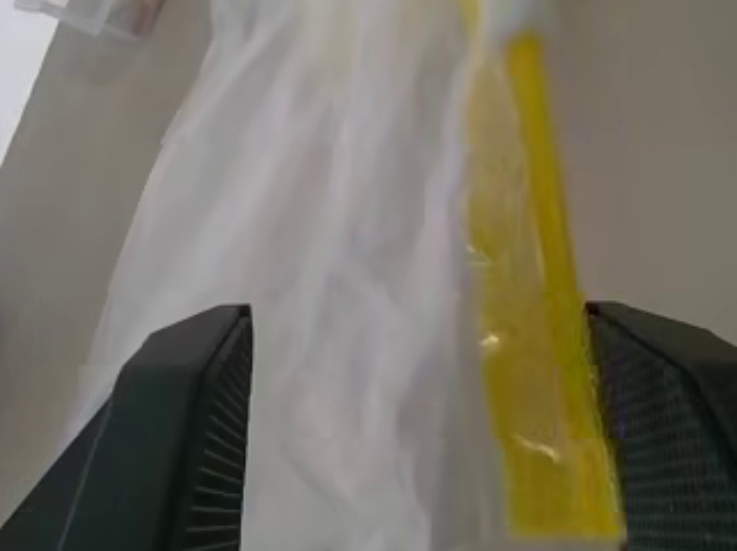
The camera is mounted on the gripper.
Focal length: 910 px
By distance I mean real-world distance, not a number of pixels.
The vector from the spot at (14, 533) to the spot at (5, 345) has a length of 41.9 cm.
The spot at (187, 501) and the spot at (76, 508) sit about 0.8 cm from each other.
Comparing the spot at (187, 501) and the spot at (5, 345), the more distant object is the spot at (5, 345).
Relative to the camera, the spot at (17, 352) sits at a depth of 43.7 cm.
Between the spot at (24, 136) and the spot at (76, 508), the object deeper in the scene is the spot at (24, 136).
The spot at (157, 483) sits 6.6 cm from the camera.
